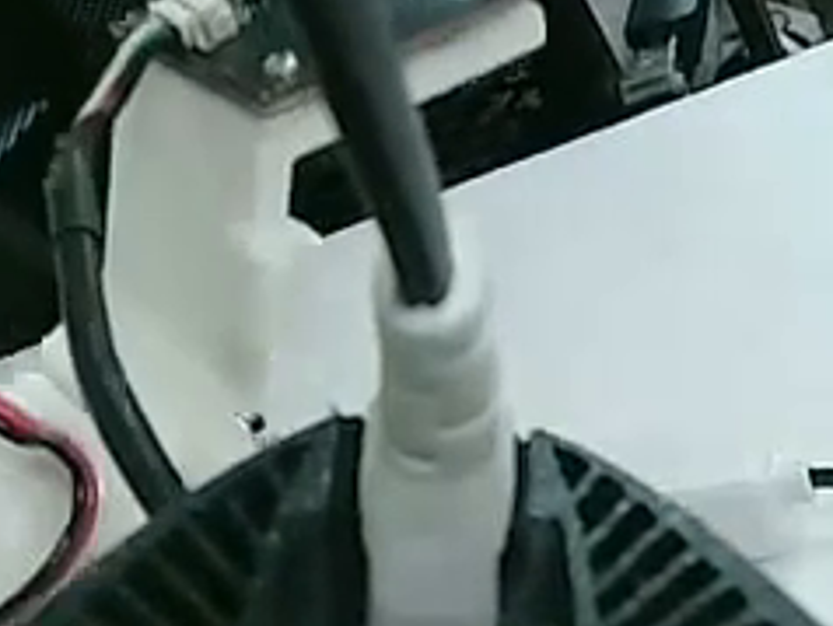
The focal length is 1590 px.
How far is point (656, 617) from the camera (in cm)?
10.5
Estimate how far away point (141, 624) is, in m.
0.10
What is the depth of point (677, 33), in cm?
72.4
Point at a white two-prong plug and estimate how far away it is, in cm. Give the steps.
Pixel: (439, 368)
Endpoints: (358, 487), (512, 487)
Span in pixels = 512 - 358 = 154 px
Physical span: about 1.2 cm
Distance from the camera = focal length * physical span / span in pixels = 1590 * 1.2 / 154 = 12.4 cm
